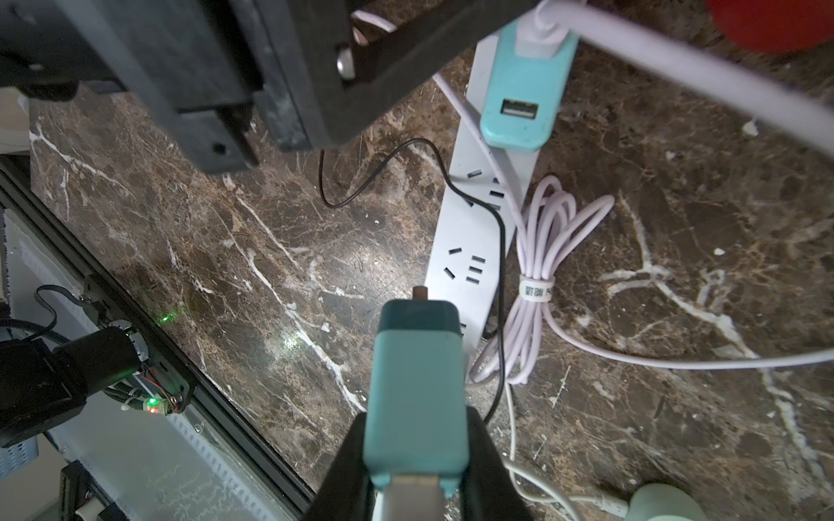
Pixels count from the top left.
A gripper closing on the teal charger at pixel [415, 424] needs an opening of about 25 millimetres.
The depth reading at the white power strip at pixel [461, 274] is 179 millimetres.
